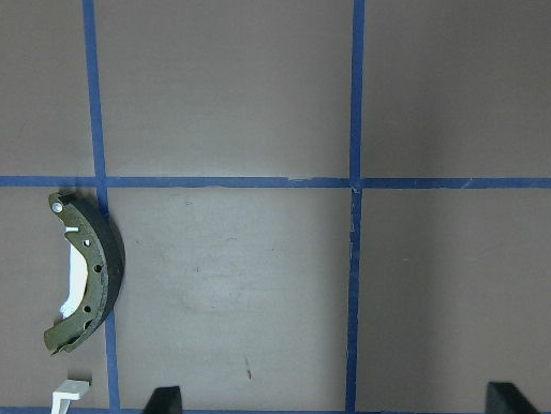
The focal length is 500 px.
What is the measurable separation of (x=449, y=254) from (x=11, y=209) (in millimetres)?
423

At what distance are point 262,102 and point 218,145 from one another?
57 millimetres

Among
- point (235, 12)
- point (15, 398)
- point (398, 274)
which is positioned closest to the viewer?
point (235, 12)

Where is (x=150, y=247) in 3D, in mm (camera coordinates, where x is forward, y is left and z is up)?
(485, 121, -39)

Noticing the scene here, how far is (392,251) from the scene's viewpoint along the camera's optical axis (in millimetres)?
474

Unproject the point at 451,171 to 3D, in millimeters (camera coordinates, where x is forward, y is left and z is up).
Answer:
(459, -164, 33)

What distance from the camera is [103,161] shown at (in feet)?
1.55

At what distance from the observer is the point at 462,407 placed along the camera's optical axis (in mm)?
495

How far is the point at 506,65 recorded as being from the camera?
44.1cm

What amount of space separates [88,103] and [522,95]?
15.60 inches

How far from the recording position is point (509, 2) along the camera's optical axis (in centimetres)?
43.3

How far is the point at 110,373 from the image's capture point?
1.669ft

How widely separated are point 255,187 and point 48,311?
0.796ft

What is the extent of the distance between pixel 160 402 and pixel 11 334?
448mm

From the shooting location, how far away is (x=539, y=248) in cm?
46.6

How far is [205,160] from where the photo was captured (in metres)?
0.47

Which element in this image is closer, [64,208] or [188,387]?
[64,208]

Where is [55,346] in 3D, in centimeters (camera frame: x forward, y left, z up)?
(48.6, 21.3, -13.6)

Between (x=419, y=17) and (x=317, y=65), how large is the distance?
0.323ft

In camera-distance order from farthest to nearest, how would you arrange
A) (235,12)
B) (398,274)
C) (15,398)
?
(15,398) → (398,274) → (235,12)

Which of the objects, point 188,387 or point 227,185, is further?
point 188,387

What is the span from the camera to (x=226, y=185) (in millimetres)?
471

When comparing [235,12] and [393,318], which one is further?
[393,318]
